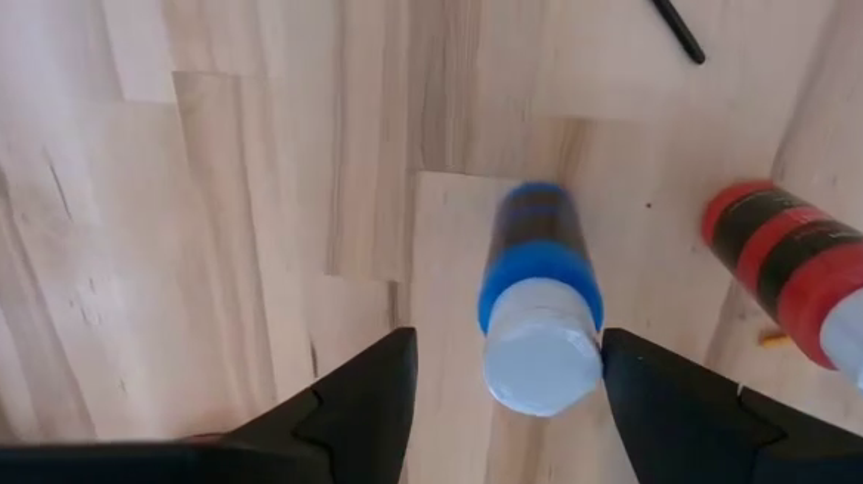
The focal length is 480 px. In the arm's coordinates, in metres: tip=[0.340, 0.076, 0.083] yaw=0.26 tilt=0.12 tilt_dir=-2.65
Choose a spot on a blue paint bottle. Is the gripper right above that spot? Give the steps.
Blue paint bottle: at (538, 297)
Where the gripper would land: (513, 353)
Error right in the image ≈ 0.004 m
Error up in the image ≈ 0.012 m
Image right, in the arm's axes = (cos(yaw), sin(yaw)) = (cos(0.26), sin(0.26)) = (0.966, 0.257)
Image up, in the arm's axes = (-sin(yaw), cos(yaw)) = (-0.257, 0.966)
Move = error right × image right + error up × image up = 0.004 × (0.966, 0.257) + 0.012 × (-0.257, 0.966) = (0.001, 0.013) m
New position = tip + move = (0.340, 0.076) + (0.001, 0.013) = (0.341, 0.089) m
Distance to move = √(0.001² + 0.013²) = 0.013 m
Lined up (within 0.02 m)? 0.013 < 0.02, so yes
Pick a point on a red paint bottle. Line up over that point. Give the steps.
Red paint bottle: at (813, 281)
Where the gripper would land: (513, 353)
Error right in the image ≈ 0.077 m
Error up in the image ≈ 0.010 m
Image right, in the arm's axes = (cos(yaw), sin(yaw)) = (cos(0.26), sin(0.26)) = (0.966, 0.257)
Image up, in the arm's axes = (-sin(yaw), cos(yaw)) = (-0.257, 0.966)
Move = error right × image right + error up × image up = 0.077 × (0.966, 0.257) + 0.010 × (-0.257, 0.966) = (0.072, 0.029) m
New position = tip + move = (0.340, 0.076) + (0.072, 0.029) = (0.412, 0.105) m
Distance to move = √(0.072² + 0.029²) = 0.078 m
Lined up already (within 0.02 m)? 0.078 ≥ 0.02, so no
